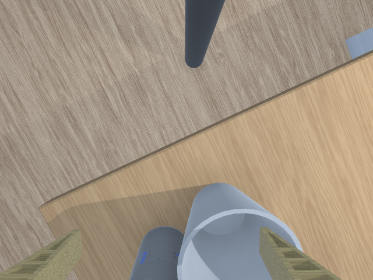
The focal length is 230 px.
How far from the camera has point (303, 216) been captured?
0.247 metres

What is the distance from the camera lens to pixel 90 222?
0.245 metres

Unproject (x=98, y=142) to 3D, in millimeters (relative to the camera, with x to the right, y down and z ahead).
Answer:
(-450, 13, 1179)

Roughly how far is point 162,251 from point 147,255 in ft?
0.043

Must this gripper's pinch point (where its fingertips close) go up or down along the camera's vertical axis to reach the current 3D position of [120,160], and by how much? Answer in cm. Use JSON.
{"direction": "down", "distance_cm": 4.6}

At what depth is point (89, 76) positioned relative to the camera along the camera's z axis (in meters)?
1.138

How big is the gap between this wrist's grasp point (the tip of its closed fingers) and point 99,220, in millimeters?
143

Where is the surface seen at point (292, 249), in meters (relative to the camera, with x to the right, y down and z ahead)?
(0.050, 0.052, 0.110)

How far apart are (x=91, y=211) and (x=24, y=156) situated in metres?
1.192

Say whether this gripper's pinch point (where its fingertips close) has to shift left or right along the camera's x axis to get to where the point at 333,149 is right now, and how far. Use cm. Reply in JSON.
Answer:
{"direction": "right", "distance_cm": 16.2}

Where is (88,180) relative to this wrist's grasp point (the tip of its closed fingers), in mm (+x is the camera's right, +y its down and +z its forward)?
(-505, 154, 1071)

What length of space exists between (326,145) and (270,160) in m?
0.060

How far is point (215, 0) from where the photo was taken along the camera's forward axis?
0.448 metres

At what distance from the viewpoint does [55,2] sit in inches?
43.11

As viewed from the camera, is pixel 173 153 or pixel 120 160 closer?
pixel 173 153

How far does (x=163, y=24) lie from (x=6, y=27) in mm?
757

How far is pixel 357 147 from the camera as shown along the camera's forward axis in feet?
0.780

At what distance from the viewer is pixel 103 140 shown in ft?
3.865

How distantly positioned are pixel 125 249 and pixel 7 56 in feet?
4.270

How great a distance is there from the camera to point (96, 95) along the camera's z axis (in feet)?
3.773

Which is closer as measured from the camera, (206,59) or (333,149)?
(333,149)

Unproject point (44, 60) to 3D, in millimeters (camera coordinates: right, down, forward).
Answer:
(-696, -390, 1127)

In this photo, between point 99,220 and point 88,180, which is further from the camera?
point 88,180

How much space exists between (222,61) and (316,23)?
0.492m

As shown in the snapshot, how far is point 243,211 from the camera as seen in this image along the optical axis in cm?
14.7
